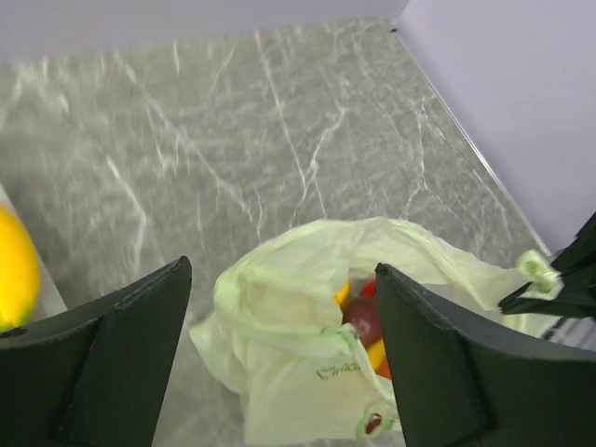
Which way should I jog the tool to line it up with the yellow fruit at (14, 280), left or right?
1: right
2: left
=> 2
If I wanted my jaws lined up with the bag at (307, 354), how far would I slide sideways?
=> right by 1.3 centimetres
How far does the camera sit from the bag at (307, 354)?
1: 61.4 centimetres
2: 97.8 centimetres
3: 24.2 centimetres
4: 38.5 centimetres
=> 3
Ignoring left-right and up-down, how far ahead of the fingers along the approach axis is the yellow fruit at (14, 280)?
1: 3.7 centimetres
2: 5.3 centimetres
=> 1
